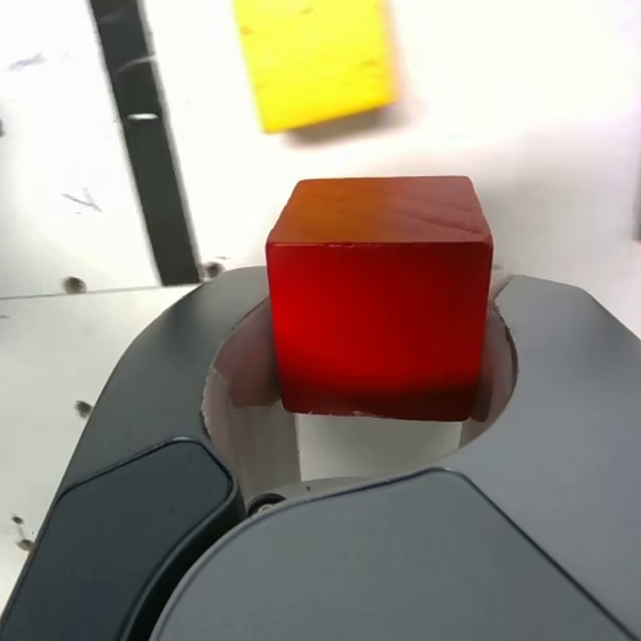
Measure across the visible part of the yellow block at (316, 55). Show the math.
Physical span ≈ 3.9 cm
Edges: (248, 67), (387, 44)
Span in pixels = √((387 − 248)² + (67 − 44)²) = 141 px
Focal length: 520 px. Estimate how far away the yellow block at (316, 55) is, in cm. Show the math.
Distance from the camera = focal length × physical span / span in pixels = 520 × 3.9 / 141 = 14.4 cm
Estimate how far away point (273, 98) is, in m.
0.150
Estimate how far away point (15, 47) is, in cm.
18.9
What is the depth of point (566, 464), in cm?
6.2
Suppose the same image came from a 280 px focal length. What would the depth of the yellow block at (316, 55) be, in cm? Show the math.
Distance from the camera = focal length × physical span / span in pixels = 280 × 3.9 / 141 = 7.7 cm
